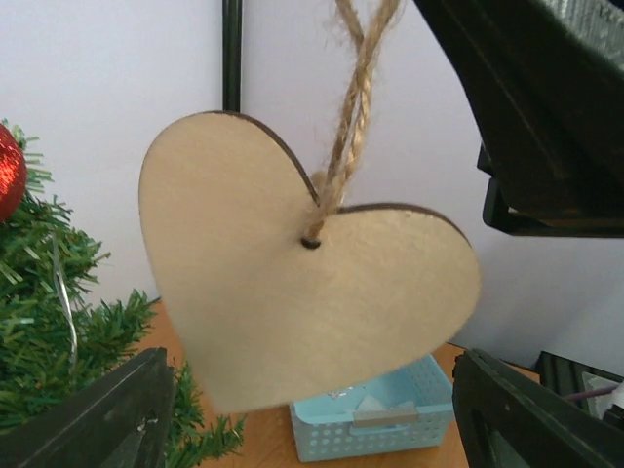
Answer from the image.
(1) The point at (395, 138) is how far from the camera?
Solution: Close to 0.726 m.
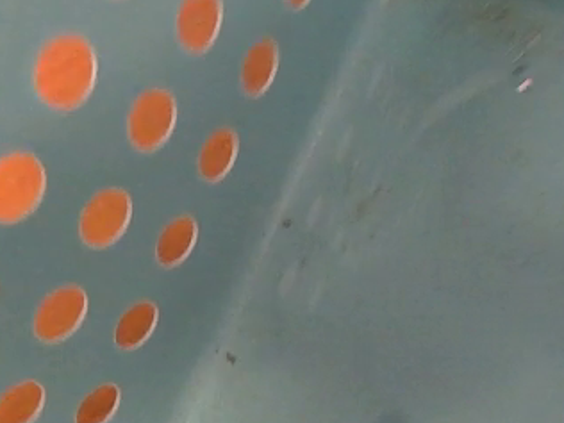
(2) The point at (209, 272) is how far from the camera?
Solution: Close to 0.120 m.
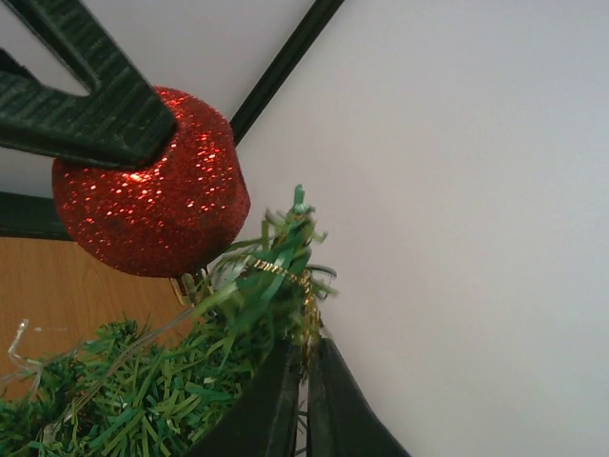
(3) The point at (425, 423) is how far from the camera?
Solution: Close to 0.480 m.
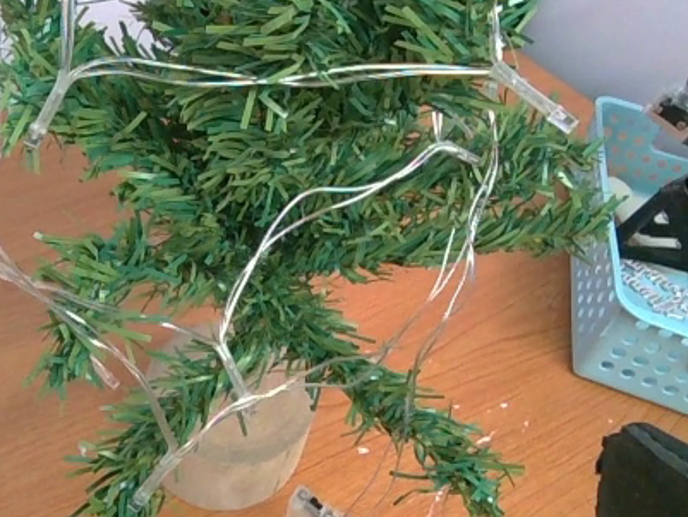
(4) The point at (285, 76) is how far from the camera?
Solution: Close to 0.161 m.
